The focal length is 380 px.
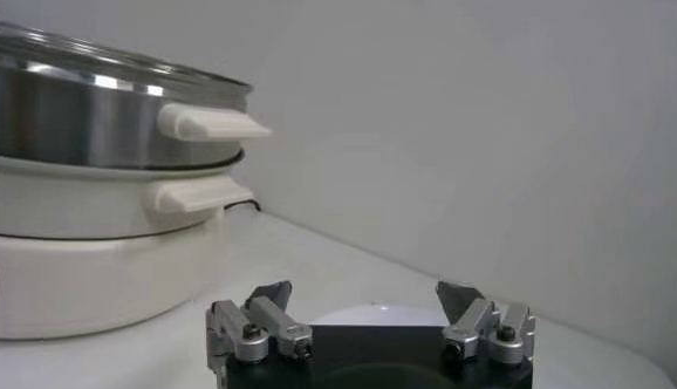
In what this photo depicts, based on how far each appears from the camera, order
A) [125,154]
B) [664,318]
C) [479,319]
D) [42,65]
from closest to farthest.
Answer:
[479,319] → [42,65] → [125,154] → [664,318]

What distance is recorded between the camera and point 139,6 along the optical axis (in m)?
0.742

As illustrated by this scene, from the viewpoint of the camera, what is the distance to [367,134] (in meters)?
0.613

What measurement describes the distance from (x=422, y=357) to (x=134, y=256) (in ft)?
0.834

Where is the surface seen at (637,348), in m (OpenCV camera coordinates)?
(0.412, 0.212, 0.511)

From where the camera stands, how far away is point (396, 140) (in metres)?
0.597

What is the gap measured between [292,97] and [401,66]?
0.627 feet

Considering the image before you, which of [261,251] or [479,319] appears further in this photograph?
[261,251]

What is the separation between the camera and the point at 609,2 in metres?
0.467

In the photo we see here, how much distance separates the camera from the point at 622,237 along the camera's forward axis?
1.633 ft

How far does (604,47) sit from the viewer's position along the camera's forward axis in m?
0.476

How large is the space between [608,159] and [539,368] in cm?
28.1

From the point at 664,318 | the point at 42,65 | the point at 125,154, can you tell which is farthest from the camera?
the point at 664,318

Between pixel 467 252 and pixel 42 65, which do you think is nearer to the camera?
pixel 42 65

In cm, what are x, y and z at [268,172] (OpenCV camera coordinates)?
(-12.5, -3.9, 69.4)

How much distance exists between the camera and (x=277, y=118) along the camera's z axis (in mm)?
670

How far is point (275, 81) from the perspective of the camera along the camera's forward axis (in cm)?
66.0

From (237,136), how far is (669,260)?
1.818ft

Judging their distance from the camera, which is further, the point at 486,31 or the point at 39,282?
the point at 486,31

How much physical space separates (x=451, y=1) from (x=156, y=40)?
54.7 centimetres

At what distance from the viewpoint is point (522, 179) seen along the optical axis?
0.535 m

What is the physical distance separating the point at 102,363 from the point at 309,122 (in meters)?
0.452

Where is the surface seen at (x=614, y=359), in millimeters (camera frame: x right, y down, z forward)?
(356, 212, 480)
